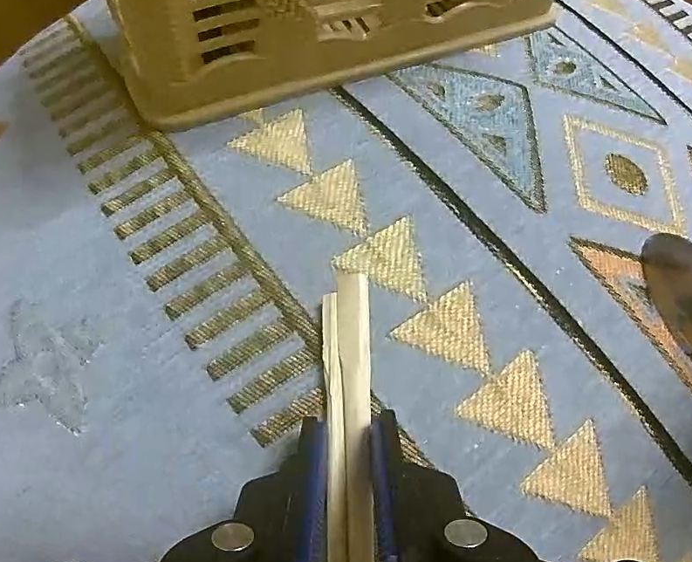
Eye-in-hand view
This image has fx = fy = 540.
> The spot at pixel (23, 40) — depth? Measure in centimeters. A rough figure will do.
34
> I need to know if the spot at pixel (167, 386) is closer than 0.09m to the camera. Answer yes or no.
no
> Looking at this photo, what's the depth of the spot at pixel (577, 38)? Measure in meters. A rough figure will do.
0.21
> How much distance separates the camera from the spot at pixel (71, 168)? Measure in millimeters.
165
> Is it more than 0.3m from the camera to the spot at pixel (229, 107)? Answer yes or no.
no
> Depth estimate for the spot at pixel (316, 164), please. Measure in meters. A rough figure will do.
0.17
